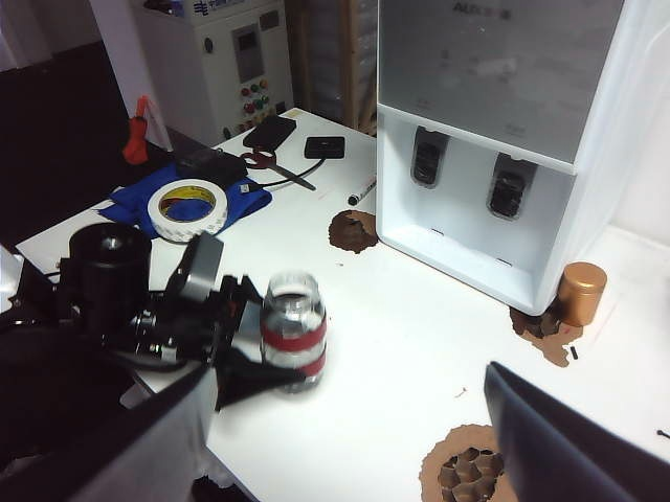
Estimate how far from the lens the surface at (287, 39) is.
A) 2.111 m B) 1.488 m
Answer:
A
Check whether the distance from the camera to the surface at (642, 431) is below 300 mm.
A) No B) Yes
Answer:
A
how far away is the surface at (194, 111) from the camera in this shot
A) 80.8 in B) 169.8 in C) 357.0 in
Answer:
A
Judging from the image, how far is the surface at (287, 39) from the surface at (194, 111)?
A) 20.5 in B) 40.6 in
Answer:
A
